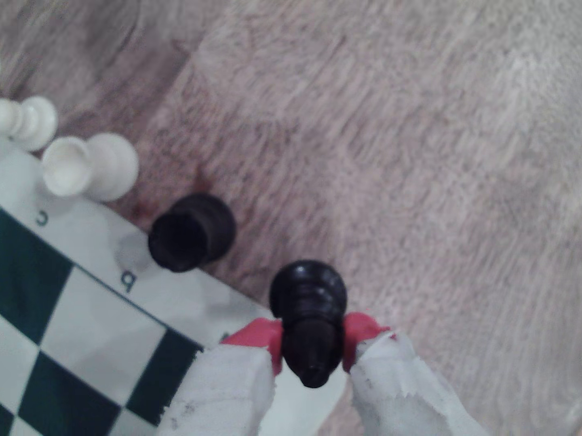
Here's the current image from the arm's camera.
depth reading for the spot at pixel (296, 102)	0.15 m
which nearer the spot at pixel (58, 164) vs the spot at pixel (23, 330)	the spot at pixel (58, 164)
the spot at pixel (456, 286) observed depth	0.15 m
